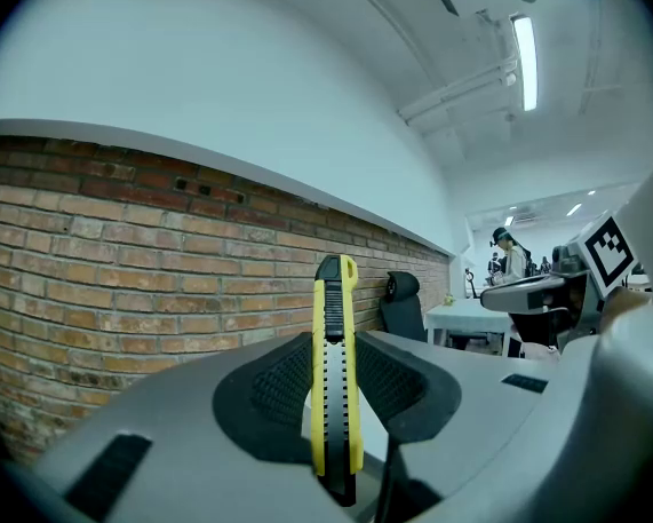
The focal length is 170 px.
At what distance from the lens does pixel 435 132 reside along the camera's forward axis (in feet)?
5.960

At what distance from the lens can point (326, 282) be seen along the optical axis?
0.115 meters

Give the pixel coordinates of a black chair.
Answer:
(400, 302)

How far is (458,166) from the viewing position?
236.7cm

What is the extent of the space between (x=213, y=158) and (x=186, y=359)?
1.836ft

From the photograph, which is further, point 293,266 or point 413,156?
point 413,156

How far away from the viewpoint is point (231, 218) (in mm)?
496

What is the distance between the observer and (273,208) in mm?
593

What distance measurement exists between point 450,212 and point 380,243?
87.41 inches

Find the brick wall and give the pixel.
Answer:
(102,256)

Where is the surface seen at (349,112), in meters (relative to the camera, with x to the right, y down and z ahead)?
(0.121, -0.801, 0.743)

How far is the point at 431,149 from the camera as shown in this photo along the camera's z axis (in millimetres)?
2184

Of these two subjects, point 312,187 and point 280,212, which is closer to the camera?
point 312,187

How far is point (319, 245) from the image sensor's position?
724mm

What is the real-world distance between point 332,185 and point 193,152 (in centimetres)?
45.8

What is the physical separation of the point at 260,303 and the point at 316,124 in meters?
0.712

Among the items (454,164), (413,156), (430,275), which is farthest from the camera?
(454,164)

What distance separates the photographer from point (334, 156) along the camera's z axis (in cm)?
63.4

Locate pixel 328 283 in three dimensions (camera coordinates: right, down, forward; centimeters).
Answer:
(0.2, 1.5, 11.5)
